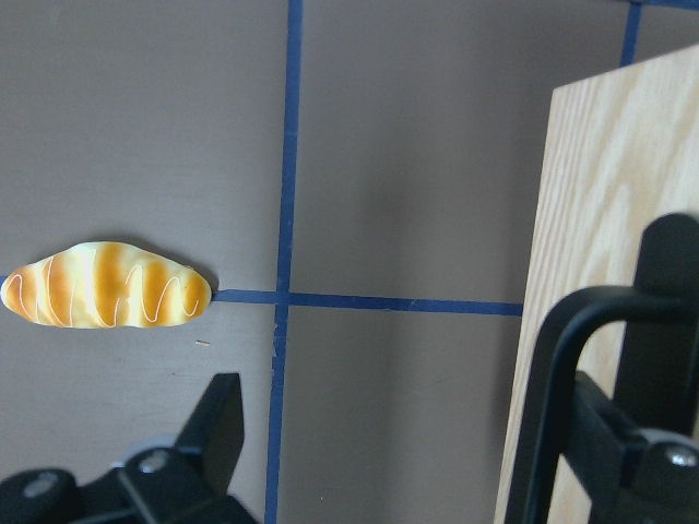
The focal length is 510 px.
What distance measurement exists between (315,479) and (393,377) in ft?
0.34

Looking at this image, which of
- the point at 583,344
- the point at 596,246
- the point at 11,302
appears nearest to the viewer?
the point at 583,344

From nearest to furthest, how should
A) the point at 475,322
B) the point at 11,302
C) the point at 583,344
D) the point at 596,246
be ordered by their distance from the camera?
the point at 583,344 → the point at 596,246 → the point at 11,302 → the point at 475,322

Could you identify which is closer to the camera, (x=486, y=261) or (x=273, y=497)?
(x=486, y=261)

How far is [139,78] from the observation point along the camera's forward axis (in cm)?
33.7

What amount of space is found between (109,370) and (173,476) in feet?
1.04

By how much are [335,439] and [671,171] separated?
31.2cm

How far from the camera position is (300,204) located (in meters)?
0.36

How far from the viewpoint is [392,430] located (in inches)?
15.77

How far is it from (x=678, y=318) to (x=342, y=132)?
263 millimetres

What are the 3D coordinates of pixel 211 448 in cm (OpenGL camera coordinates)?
(-3.3, -4.2, -11.3)

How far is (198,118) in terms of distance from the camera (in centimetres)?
34.4

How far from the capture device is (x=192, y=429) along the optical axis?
113 millimetres

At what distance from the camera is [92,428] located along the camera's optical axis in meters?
0.38

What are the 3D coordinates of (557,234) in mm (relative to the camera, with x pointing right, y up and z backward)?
(88, 12, -227)

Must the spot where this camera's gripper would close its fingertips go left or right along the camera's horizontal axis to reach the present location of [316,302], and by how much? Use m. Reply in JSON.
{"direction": "left", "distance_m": 0.042}

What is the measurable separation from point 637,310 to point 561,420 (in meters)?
0.04

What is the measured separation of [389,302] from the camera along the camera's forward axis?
1.244 ft

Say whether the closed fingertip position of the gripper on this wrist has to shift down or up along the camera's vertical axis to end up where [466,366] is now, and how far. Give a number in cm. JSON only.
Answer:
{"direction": "down", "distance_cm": 4.3}

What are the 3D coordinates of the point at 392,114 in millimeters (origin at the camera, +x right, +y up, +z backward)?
(24, 101, -354)

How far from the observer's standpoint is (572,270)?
21.2 centimetres

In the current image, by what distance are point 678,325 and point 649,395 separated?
21mm

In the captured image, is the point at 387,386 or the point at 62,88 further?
the point at 387,386

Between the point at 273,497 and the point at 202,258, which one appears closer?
the point at 202,258

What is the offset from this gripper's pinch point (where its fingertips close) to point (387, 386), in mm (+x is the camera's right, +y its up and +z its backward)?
(11, -59, -234)

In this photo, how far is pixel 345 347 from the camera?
1.260ft

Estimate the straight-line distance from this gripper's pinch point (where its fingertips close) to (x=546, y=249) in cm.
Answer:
11.5
